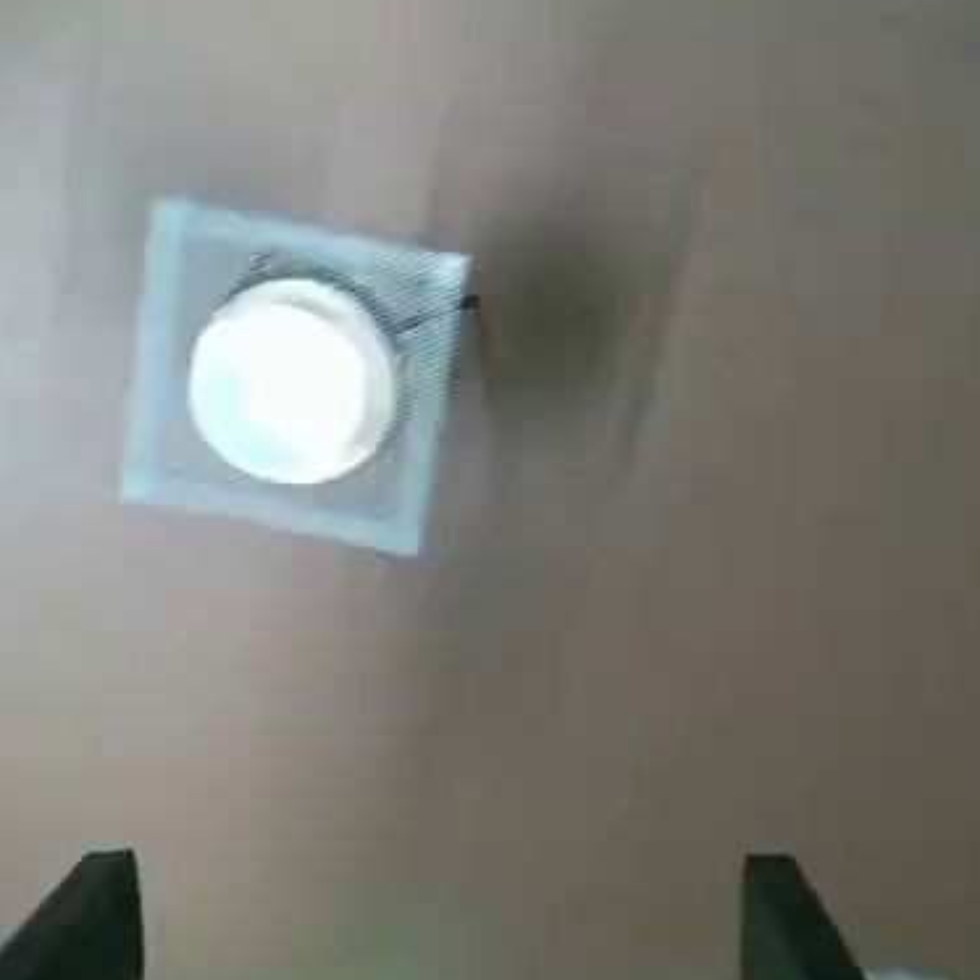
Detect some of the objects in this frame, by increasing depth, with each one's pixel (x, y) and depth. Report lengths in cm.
- white round object: [292, 379], 39.8 cm
- light blue mesh basket: [198, 258], 40.6 cm

